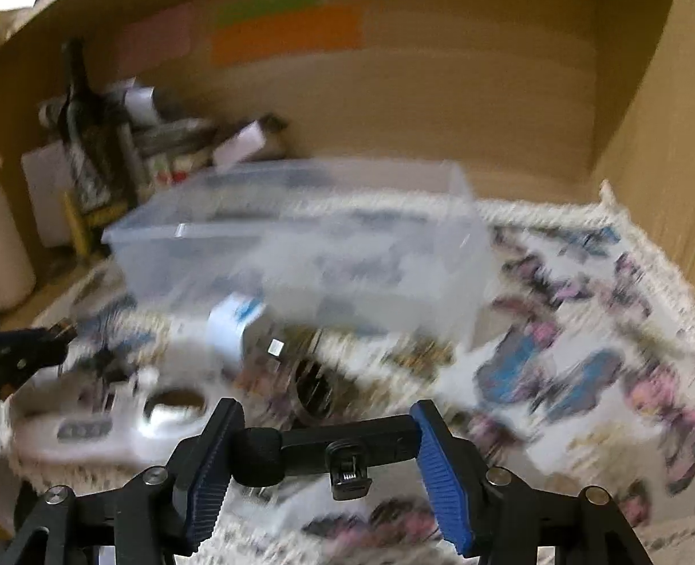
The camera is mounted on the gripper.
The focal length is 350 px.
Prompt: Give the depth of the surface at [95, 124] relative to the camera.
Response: Seen from the camera, the surface at [95, 124] lies at a depth of 11.7 in.

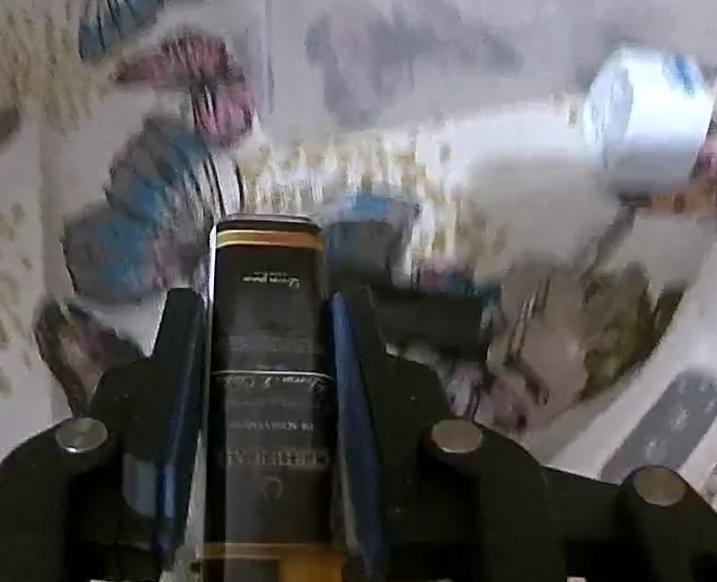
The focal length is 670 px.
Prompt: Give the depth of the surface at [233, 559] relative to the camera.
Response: Seen from the camera, the surface at [233, 559] lies at a depth of 3.5 in.

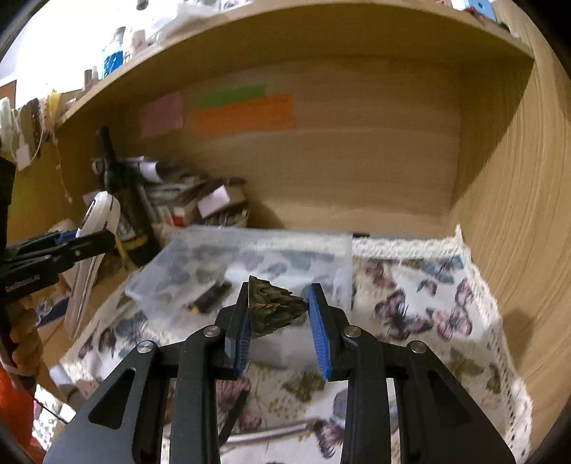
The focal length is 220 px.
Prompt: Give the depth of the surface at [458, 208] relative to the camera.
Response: Seen from the camera, the surface at [458, 208] lies at a depth of 11.9 in.

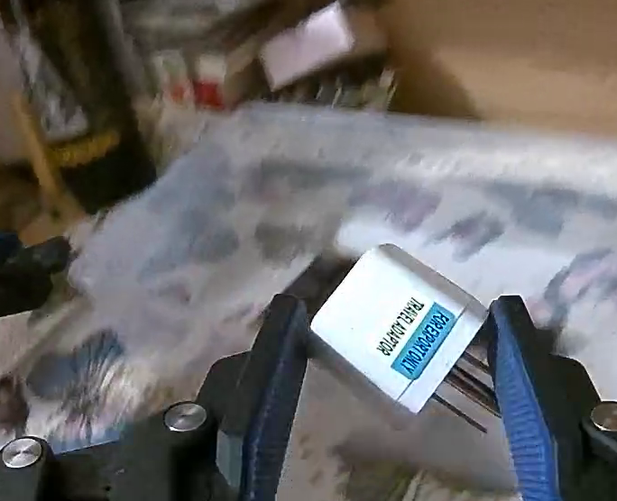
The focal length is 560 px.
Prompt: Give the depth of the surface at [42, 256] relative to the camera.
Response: Seen from the camera, the surface at [42, 256] lies at a depth of 8.0 in.

